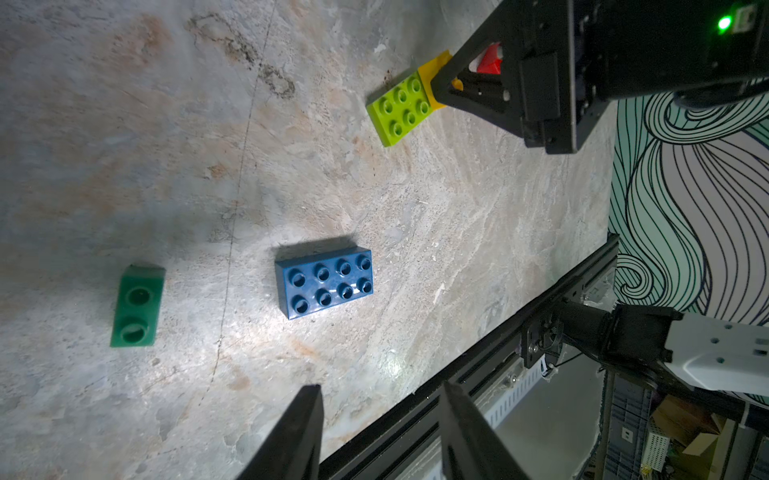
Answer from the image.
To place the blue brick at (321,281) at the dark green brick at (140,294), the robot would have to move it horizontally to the left in the image.
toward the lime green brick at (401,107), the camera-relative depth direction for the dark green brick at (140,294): farther
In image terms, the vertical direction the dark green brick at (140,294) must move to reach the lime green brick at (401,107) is up.
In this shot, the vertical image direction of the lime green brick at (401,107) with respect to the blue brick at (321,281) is up.
